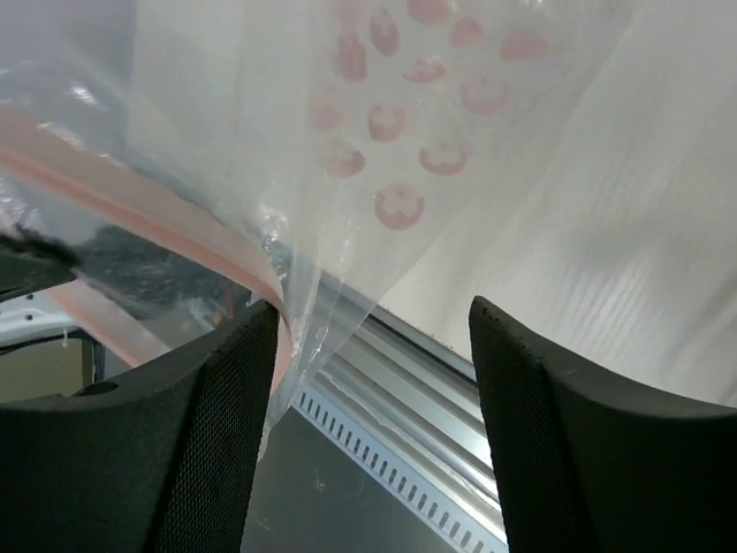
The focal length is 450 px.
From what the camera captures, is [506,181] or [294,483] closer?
[506,181]

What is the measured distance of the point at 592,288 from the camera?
0.291 m

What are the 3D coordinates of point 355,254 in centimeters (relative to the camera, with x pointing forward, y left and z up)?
(42.5, 1.3, 1.2)

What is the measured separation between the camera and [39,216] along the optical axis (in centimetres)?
16.1

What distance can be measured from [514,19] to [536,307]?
7.86 inches

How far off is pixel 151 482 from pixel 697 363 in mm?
298

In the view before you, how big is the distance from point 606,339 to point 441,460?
17.1 centimetres

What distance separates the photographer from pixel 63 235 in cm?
16.6

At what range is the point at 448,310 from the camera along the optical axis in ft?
1.178

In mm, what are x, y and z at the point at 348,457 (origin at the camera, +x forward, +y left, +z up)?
(441, 20, -190)

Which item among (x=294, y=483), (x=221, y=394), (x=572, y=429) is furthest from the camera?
(x=294, y=483)

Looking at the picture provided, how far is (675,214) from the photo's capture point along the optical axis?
260 mm

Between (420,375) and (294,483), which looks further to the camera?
(294,483)

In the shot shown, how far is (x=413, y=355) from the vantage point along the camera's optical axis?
0.384 m

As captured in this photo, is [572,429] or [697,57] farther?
[697,57]

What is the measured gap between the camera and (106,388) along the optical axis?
76mm

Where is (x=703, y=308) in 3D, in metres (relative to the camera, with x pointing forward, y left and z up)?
(0.255, -0.195, -0.025)

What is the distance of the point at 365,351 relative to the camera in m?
0.416

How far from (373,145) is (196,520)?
0.350 m

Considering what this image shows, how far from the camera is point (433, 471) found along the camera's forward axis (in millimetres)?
378

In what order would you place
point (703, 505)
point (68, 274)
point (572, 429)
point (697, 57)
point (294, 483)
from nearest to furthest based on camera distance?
point (703, 505) → point (572, 429) → point (68, 274) → point (697, 57) → point (294, 483)

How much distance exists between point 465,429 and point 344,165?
252mm

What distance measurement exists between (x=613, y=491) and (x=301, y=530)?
0.523m
